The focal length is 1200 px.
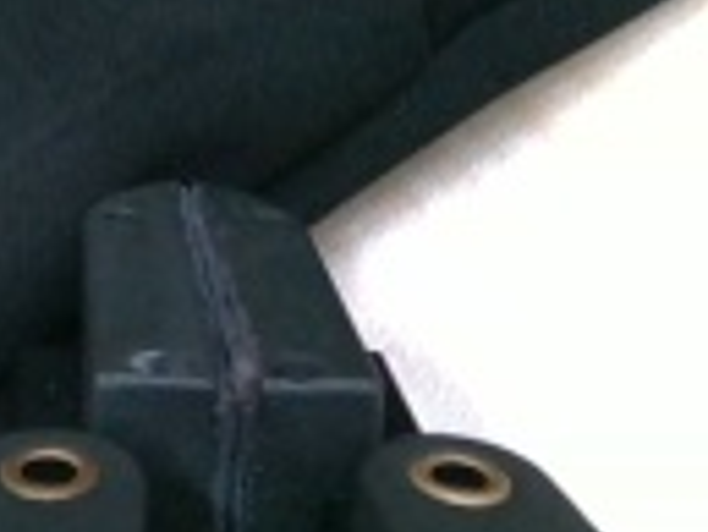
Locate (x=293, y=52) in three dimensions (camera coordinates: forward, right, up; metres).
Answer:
(0.107, -0.005, 0.019)

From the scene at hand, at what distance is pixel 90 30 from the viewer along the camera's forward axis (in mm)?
101

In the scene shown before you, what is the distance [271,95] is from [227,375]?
0.039m

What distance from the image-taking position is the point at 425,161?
126 millimetres

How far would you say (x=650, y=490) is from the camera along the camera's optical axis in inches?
5.39

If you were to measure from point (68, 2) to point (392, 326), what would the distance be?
0.044m

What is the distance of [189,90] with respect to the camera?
102 millimetres

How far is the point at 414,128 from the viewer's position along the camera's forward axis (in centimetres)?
11.8

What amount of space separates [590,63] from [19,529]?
0.089 meters

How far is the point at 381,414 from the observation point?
0.250ft

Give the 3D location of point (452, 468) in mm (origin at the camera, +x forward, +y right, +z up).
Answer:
(73, 5, -12)

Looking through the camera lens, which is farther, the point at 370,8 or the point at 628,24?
the point at 628,24

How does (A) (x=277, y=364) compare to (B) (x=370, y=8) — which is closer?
(A) (x=277, y=364)

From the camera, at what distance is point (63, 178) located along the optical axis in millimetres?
97

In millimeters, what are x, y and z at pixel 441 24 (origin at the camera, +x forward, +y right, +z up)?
(119, 8, 23)

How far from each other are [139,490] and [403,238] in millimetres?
61

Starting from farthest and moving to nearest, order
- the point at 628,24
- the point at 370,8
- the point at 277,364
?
the point at 628,24
the point at 370,8
the point at 277,364

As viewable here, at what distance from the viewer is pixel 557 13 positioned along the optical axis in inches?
4.88

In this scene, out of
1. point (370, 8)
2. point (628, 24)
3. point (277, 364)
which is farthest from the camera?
point (628, 24)

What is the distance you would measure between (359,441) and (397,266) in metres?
0.047

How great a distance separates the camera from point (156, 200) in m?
0.093

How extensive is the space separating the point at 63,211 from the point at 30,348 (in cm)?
1.2
